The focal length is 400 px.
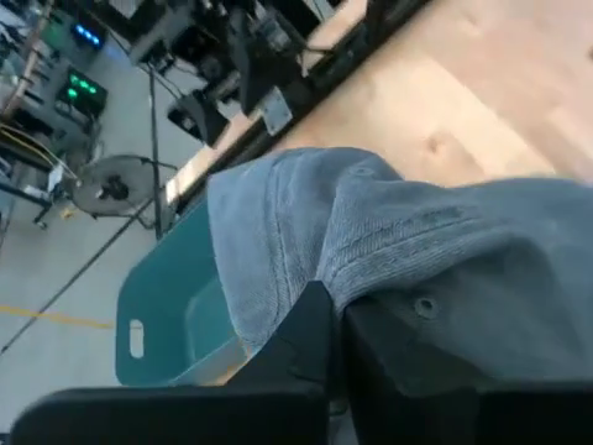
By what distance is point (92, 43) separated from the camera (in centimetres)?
538.7

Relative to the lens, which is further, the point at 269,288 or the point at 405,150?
the point at 405,150

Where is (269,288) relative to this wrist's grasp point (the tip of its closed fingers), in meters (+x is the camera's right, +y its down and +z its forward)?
(-0.016, -0.001, 0.004)

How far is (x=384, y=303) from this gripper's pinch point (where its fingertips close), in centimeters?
1.9

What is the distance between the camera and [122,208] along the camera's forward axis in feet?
8.74

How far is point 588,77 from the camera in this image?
15.50 inches

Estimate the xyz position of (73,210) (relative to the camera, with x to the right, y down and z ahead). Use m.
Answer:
(-2.226, -0.117, 3.936)

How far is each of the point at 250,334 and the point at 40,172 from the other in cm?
507.2

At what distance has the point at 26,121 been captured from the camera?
426.1 cm

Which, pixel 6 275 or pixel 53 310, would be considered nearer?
pixel 53 310

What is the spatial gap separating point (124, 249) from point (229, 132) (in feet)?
7.92

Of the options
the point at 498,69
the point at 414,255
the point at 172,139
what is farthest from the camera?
the point at 172,139

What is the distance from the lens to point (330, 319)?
3.27 inches

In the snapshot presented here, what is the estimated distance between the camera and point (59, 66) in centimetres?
467.7

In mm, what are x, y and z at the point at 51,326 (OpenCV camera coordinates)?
(-1994, 849, 3185)

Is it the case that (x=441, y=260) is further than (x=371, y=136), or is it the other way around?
(x=371, y=136)

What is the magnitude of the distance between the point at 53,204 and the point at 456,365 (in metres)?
5.04

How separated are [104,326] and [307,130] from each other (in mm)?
2480

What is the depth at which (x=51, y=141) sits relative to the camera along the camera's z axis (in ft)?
14.22

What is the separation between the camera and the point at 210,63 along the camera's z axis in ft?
1.50

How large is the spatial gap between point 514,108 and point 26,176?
499.2 centimetres

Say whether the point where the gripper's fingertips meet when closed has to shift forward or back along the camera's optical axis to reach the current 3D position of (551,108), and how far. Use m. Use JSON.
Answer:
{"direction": "forward", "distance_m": 0.295}

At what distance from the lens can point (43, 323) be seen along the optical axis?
130.44 inches

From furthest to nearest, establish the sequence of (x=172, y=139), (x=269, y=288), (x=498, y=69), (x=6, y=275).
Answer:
1. (x=6, y=275)
2. (x=172, y=139)
3. (x=498, y=69)
4. (x=269, y=288)

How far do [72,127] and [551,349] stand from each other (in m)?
5.10

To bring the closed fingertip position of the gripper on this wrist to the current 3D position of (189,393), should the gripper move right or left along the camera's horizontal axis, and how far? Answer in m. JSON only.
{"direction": "left", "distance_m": 0.018}

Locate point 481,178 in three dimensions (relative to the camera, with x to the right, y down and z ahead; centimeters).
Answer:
(19.5, -4.6, 42.5)
